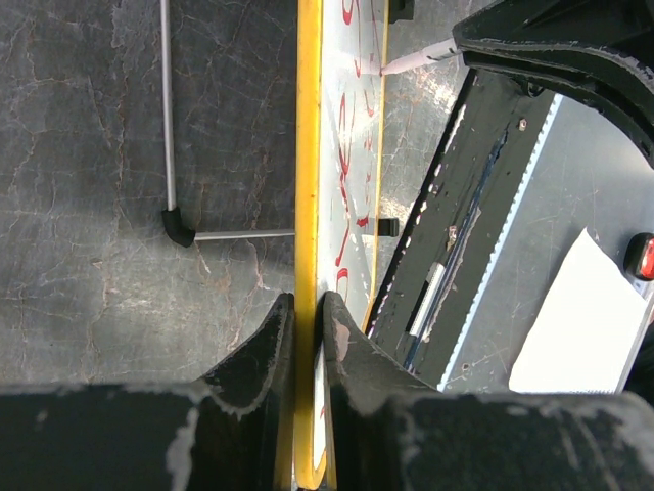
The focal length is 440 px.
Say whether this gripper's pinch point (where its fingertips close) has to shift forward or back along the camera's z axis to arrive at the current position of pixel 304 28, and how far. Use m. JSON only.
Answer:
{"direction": "back", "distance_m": 0.042}

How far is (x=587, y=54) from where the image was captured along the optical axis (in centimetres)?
18.9

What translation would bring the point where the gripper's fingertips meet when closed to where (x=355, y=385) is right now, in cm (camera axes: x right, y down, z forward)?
(1.1, 0.5, -7.4)

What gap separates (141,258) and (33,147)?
0.261 feet

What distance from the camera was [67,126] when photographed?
0.731 ft

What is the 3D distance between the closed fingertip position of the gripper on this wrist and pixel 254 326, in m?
0.17

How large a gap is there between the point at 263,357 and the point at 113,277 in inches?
7.65

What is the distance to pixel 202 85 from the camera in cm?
25.7

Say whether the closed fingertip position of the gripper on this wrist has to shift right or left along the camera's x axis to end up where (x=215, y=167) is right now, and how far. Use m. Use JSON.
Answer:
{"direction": "left", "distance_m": 0.063}

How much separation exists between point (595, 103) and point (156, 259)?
248 mm

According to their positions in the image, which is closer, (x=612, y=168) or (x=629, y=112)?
(x=629, y=112)

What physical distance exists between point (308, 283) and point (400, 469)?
9.0 cm

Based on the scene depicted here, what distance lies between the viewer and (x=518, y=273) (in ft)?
1.57

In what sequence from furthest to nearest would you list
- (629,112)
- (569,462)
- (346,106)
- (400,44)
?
(400,44), (629,112), (346,106), (569,462)

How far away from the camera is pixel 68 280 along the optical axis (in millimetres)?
237

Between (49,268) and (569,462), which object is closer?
(569,462)

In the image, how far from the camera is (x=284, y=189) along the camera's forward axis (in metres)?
0.30

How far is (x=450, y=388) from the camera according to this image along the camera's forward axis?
452 millimetres

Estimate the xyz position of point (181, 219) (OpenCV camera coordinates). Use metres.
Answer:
(-0.088, -0.016, 0.265)

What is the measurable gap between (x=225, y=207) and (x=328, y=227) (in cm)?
15.9

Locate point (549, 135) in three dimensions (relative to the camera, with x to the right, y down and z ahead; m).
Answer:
(0.228, -0.113, 0.458)

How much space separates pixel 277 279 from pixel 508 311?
290 mm

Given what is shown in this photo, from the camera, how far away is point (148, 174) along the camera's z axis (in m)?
0.25

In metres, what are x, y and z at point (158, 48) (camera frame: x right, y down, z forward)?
(-0.093, -0.108, 0.240)

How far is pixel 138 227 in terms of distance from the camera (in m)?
0.25

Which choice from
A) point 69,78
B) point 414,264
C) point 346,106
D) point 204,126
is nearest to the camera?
point 346,106

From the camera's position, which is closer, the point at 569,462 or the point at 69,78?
the point at 569,462
